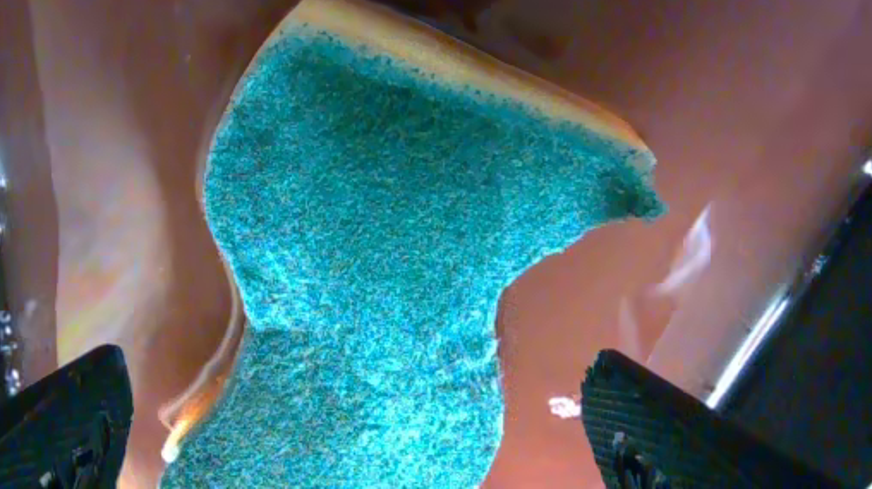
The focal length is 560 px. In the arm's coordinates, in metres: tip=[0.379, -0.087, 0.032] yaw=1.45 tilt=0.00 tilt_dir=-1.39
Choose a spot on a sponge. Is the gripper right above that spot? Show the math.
Sponge: at (412, 172)
Spot straight below the gripper: (352, 333)
Offset right in the image ≈ 0.010 m
Offset up in the image ≈ 0.031 m
Image right, in the arm's axes = (cos(yaw), sin(yaw)) = (cos(1.45), sin(1.45)) = (0.121, 0.993)
Image up, in the arm's axes = (-sin(yaw), cos(yaw)) = (-0.993, 0.121)
Move = offset right × image right + offset up × image up = 0.010 × (0.121, 0.993) + 0.031 × (-0.993, 0.121) = (-0.030, 0.014) m
Goal = tip + move = (0.379, -0.087) + (-0.030, 0.014) = (0.349, -0.073) m
Distance to move = √((-0.030)² + 0.014²) = 0.033 m
Lined up (within 0.02 m)? 0.033 ≥ 0.02, so no
